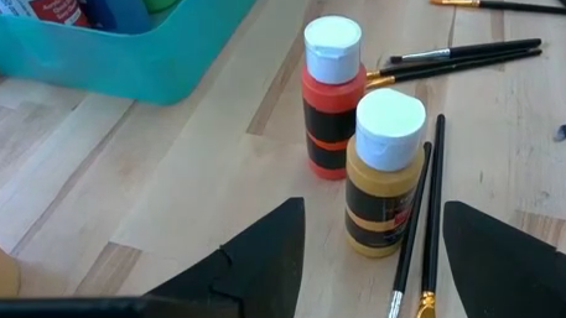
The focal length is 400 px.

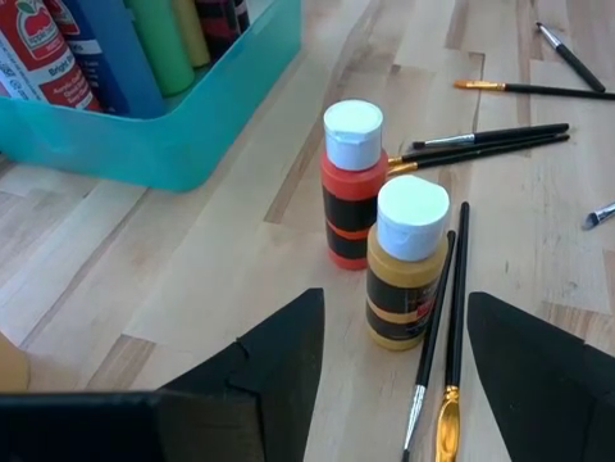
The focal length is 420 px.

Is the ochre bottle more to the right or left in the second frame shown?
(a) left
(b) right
(b) right
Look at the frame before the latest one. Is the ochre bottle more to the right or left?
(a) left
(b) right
(b) right
